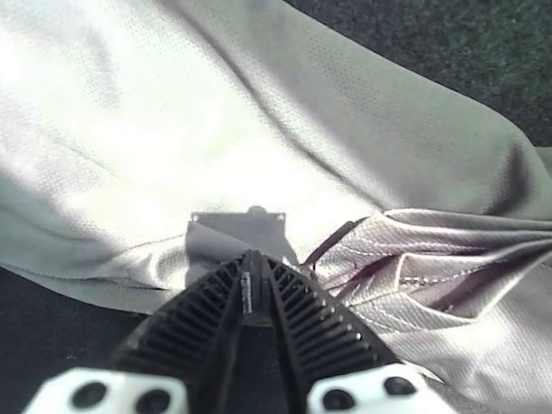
Looking at this photo, is point (301,349) farther from the camera than point (348,261)?
=> no
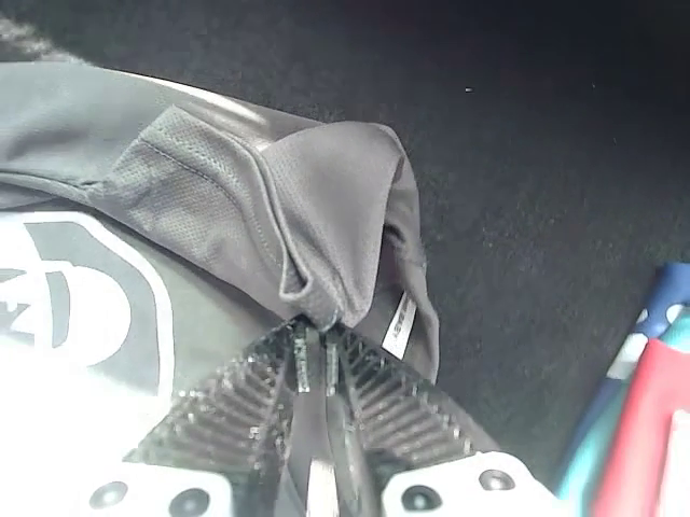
Looking at this photo, is point (88,163) farther from the camera than point (629,43)?
=> no
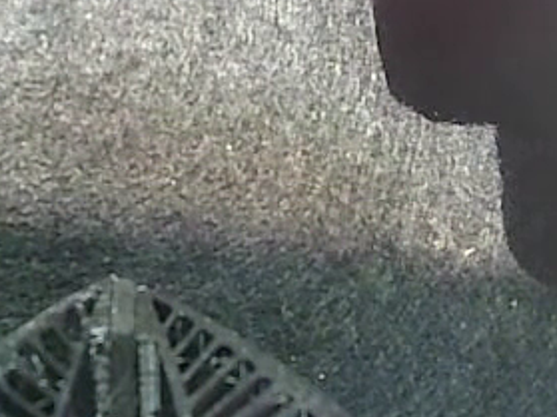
Looking at this photo, is point (90,132) farther from the camera than point (172,410)?
=> yes
